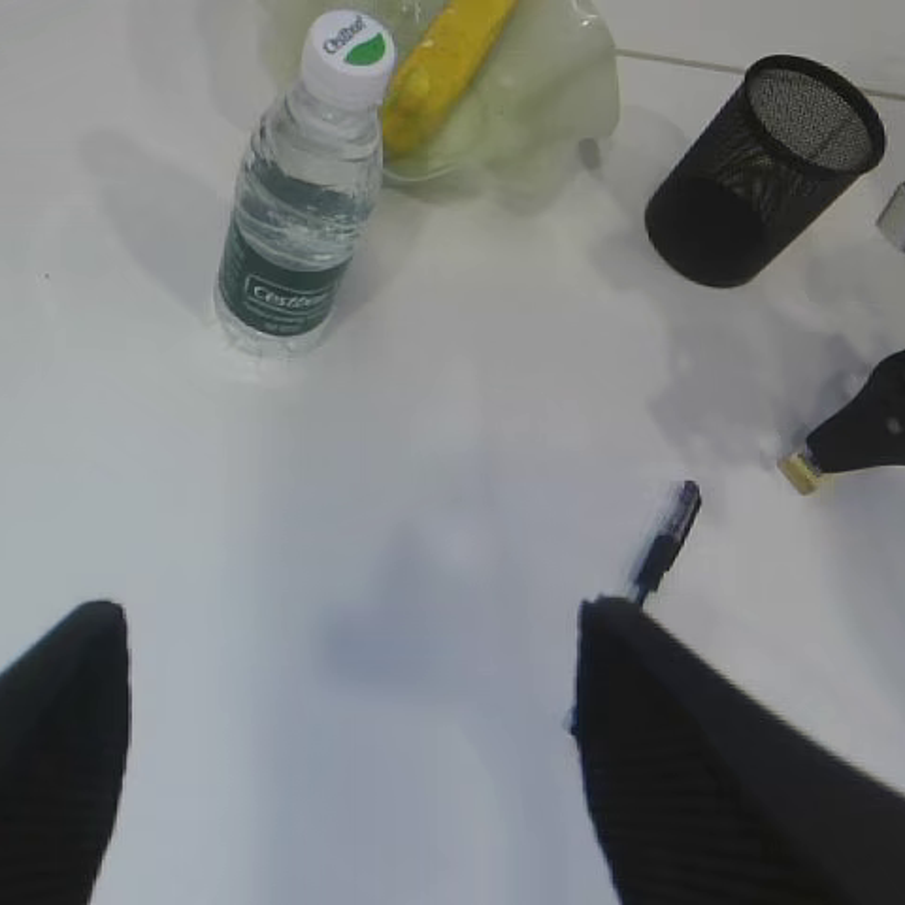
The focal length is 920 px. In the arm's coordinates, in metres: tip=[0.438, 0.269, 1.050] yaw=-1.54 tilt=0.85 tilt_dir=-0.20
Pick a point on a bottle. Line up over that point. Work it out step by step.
Bottle: at (310, 178)
Spot straight below the gripper: (163, 806)
Offset right in the picture ≈ 0.027 m
Offset up in the picture ≈ 0.217 m
Picture right, in the arm's axes = (cos(yaw), sin(yaw)) = (cos(-1.54), sin(-1.54)) = (0.031, -1.000)
Picture up, in the arm's axes = (-sin(yaw), cos(yaw)) = (1.000, 0.031)
Move = offset right × picture right + offset up × picture up = 0.027 × (0.031, -1.000) + 0.217 × (1.000, 0.031) = (0.218, -0.020) m
New position = tip + move = (0.438, 0.269) + (0.218, -0.020) = (0.656, 0.249) m
Distance to move = √(0.218² + (-0.020)²) = 0.219 m
Lined up already (within 0.02 m)? 0.219 ≥ 0.02, so no
